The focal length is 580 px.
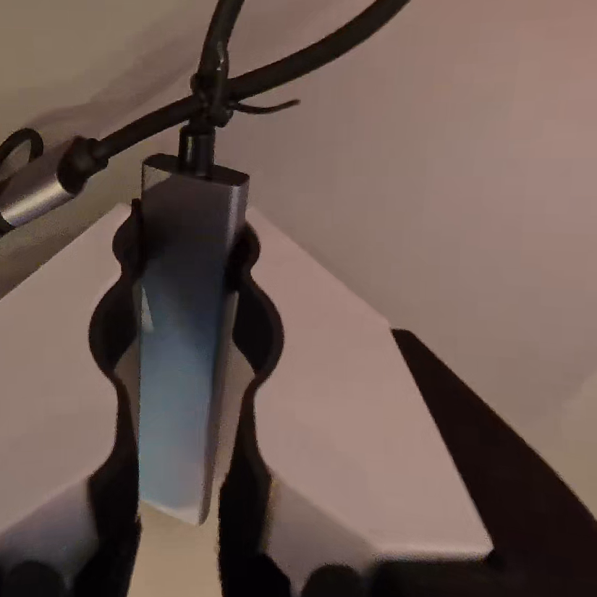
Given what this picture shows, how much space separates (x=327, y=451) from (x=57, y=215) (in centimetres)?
10.9

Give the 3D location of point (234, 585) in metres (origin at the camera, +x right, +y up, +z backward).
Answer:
(-0.022, -0.088, -0.183)

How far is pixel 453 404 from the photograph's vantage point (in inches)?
3.45

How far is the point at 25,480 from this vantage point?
0.065 metres

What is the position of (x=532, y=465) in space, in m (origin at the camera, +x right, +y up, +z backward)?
(0.027, -0.020, -0.081)

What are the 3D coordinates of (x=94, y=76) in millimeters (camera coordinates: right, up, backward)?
(-53, 57, -140)

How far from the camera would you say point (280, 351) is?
0.091 meters

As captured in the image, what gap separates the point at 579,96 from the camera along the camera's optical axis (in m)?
0.150

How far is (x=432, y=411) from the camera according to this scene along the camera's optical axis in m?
0.086

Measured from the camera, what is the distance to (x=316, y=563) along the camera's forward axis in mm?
71

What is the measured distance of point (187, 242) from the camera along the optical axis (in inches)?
4.62

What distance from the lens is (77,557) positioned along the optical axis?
0.069 meters

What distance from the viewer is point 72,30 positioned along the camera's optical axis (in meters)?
0.137
